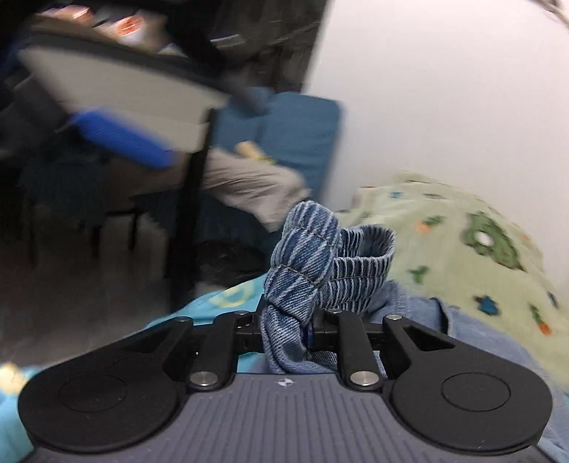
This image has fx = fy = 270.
**From where this photo was taken, how far away is the gathered waistband at (308,264)? Report lengths in centimeters. A rough figure will do. Answer in JSON.**
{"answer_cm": 11}

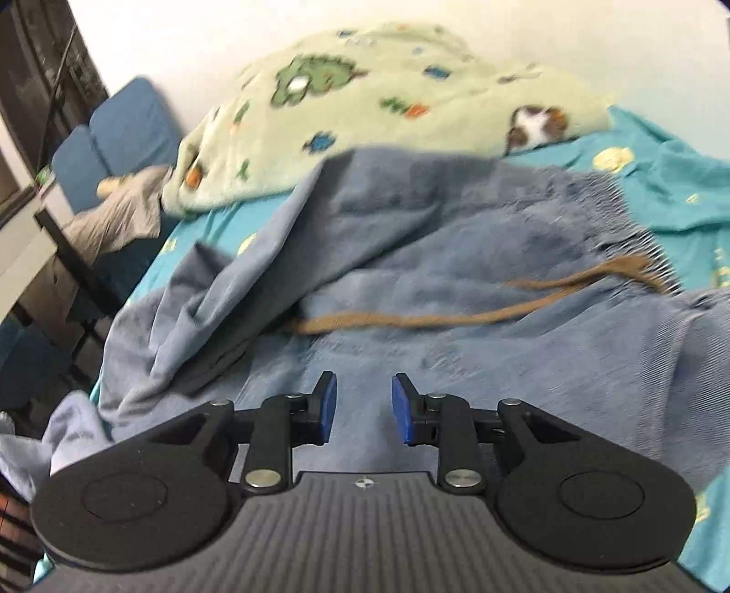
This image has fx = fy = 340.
**From where this photo was taken, how far away is the brown drawstring at (456,320)? Report lengths in centimeters. A rough figure will do. Answer in JSON.**
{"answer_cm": 24}

